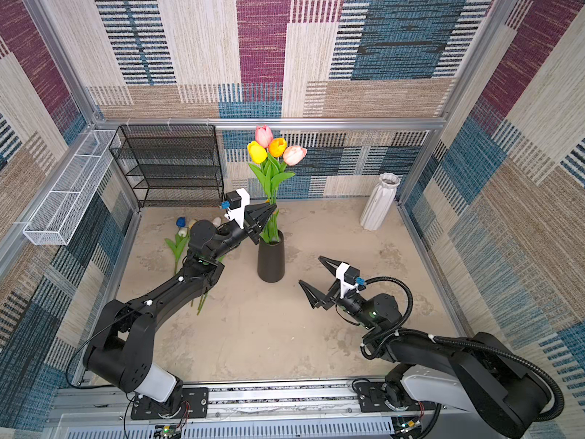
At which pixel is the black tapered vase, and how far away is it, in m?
(271, 258), 0.913 m
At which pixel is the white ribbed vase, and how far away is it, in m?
(375, 210), 1.050 m
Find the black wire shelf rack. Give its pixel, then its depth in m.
(163, 165), 1.126 m
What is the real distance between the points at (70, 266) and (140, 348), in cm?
55.3
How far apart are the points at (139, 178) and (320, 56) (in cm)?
81.9
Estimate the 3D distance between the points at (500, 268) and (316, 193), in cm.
70.3
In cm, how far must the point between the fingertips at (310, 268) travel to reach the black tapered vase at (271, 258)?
18.8
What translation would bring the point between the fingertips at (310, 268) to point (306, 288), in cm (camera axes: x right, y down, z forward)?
-1.5, 4.7, -2.5
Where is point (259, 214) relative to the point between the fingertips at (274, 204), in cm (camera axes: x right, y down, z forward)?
-3.8, 2.7, -3.7
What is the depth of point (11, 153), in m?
0.642
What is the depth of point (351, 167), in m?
1.177
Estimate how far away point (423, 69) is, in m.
0.866
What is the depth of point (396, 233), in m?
1.136
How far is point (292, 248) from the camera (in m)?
1.081
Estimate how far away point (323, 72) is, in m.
0.863
